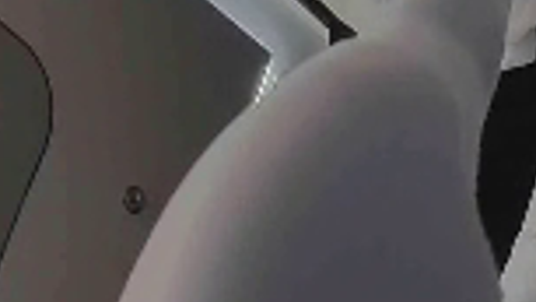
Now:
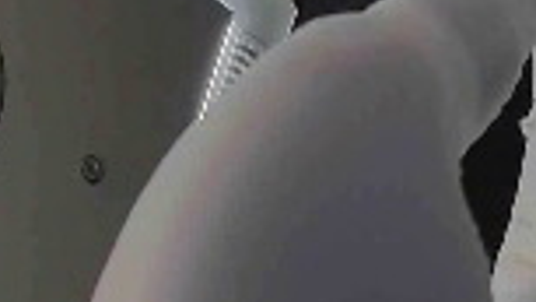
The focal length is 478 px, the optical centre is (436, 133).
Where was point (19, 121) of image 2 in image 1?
[65, 150]
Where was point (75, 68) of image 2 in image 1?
[120, 103]
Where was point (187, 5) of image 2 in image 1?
[228, 46]
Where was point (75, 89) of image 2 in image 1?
[120, 123]
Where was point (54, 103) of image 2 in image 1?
[99, 136]
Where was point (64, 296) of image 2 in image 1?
out of view
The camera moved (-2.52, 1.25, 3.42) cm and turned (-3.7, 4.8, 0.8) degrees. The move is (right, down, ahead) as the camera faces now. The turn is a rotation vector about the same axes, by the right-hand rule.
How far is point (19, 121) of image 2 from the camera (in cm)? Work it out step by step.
In image 1: (65, 150)
Lens distortion: too large to triangulate
Estimated depth ~ 97.0 cm
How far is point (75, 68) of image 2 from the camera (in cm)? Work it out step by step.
In image 1: (120, 103)
Lens distortion: too large to triangulate
Estimated depth ~ 107.1 cm
